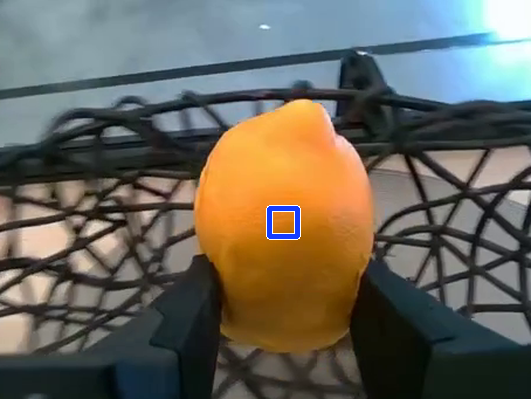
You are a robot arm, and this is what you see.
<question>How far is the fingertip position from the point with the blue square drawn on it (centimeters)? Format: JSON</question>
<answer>{"result_cm": 3.1}</answer>
